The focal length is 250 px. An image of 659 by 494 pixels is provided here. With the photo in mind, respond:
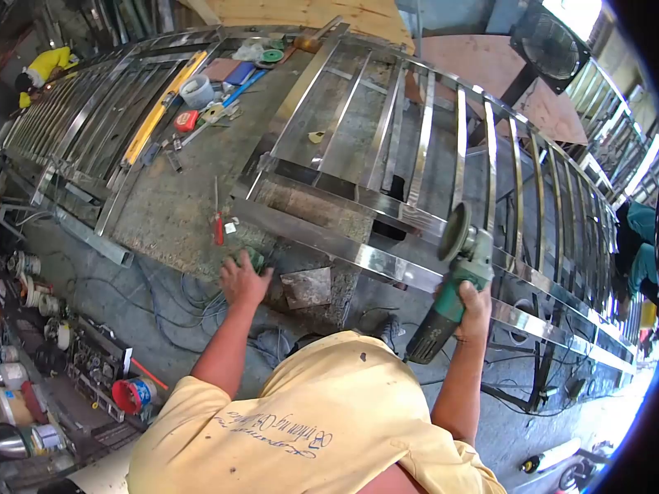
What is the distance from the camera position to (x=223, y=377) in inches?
14.40

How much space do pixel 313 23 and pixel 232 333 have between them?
183.3cm

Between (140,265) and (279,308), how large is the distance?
1.157 m

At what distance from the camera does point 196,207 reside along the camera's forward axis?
63.9cm

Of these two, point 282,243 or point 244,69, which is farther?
point 244,69

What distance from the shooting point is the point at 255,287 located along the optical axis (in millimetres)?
528

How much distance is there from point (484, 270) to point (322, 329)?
0.389 m

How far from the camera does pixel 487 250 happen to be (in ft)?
1.133

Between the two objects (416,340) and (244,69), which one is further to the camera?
(244,69)

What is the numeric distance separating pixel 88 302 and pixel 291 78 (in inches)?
71.64

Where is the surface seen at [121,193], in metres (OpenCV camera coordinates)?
(-0.692, -0.178, 0.625)

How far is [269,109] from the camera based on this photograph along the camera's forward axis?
71.4 cm

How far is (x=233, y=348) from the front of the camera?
1.343 ft

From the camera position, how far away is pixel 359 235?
654 mm

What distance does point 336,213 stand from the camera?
65.8cm

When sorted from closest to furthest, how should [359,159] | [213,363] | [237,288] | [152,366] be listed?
[213,363]
[237,288]
[359,159]
[152,366]

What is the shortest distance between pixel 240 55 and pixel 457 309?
1091 mm

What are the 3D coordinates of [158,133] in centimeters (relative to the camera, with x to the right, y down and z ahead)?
(-58.7, -40.2, 67.6)

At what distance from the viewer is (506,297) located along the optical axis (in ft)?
4.017

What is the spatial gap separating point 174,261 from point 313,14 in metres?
1.716

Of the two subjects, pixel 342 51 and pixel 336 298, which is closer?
pixel 336 298

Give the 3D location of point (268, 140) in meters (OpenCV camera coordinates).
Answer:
(-0.151, -0.275, 0.602)

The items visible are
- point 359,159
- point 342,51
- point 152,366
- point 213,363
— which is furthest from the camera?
point 152,366
